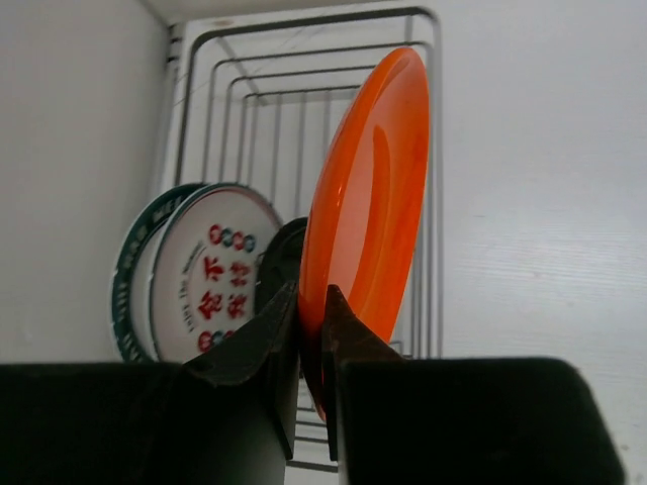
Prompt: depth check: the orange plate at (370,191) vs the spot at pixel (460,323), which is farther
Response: spot at pixel (460,323)

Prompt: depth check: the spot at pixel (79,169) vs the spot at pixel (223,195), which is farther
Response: spot at pixel (79,169)

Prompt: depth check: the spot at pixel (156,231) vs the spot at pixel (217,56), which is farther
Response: spot at pixel (217,56)

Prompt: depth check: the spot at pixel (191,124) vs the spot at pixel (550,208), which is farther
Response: spot at pixel (191,124)

